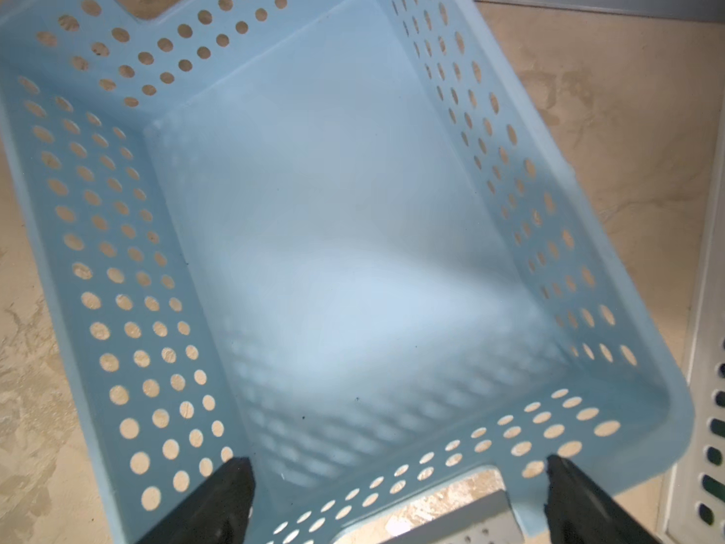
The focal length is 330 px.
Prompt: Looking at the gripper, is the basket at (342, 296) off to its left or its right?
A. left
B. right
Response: A

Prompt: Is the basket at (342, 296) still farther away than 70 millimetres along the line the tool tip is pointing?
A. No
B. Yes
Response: B

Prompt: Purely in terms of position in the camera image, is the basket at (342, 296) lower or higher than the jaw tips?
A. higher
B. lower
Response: A

